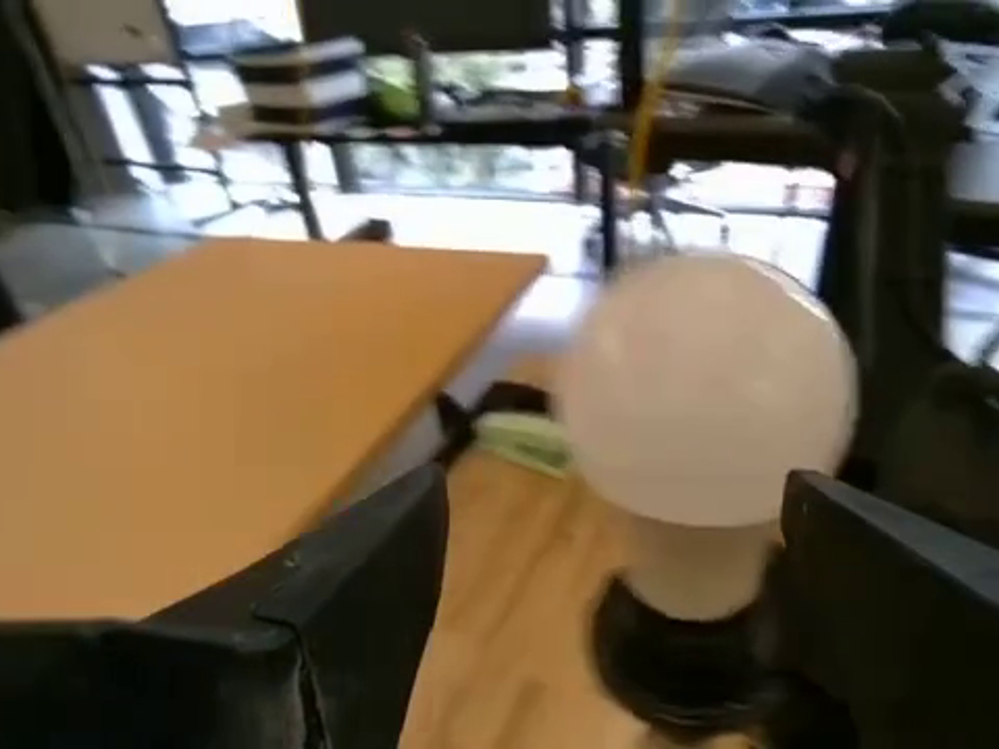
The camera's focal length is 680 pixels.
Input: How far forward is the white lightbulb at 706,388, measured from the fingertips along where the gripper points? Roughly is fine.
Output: To be level with the white lightbulb at 706,388, the gripper must still advance 3 cm.
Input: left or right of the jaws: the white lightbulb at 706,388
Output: To grasp the white lightbulb at 706,388, the jaws have to slide right.
